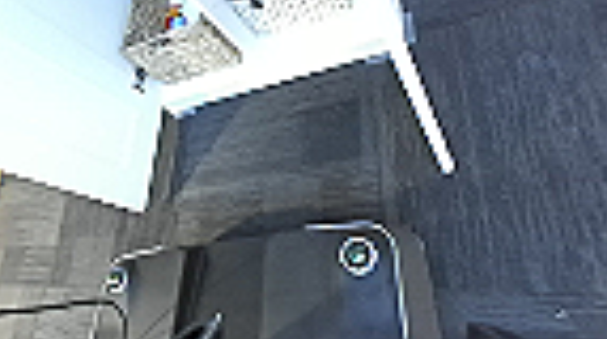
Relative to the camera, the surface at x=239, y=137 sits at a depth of 45.1 inches.
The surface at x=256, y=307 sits 26.3 inches from the camera.
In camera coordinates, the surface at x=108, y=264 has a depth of 47.6 inches.
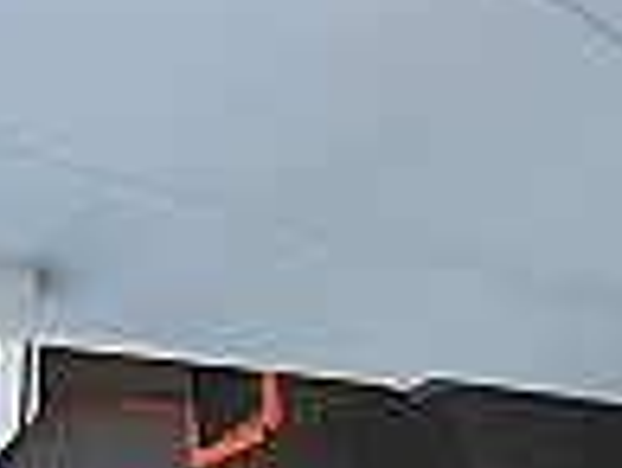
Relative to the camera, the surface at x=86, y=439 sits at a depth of 62.1 inches.
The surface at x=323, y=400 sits 54.9 inches from the camera.
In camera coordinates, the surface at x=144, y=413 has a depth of 68.9 inches.
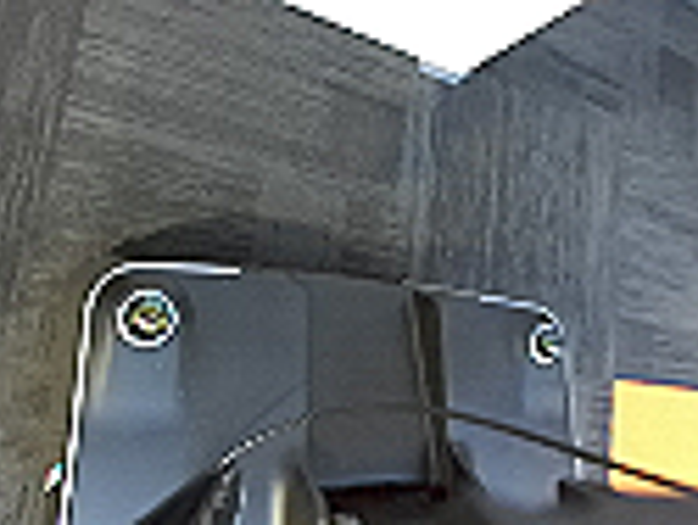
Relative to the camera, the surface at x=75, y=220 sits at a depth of 27.0 inches.
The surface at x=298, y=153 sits 34.9 inches from the camera.
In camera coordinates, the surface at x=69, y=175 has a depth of 27.1 inches.
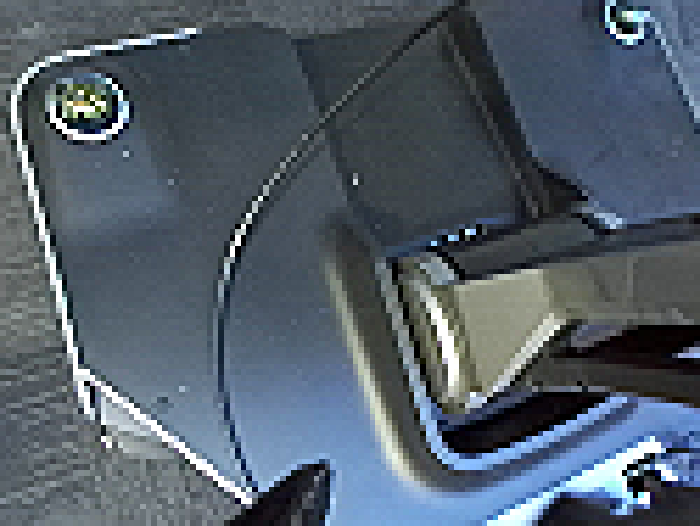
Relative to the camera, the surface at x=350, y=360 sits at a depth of 15.6 inches.
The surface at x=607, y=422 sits 16.9 inches from the camera.
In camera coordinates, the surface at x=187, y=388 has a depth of 14.8 inches.
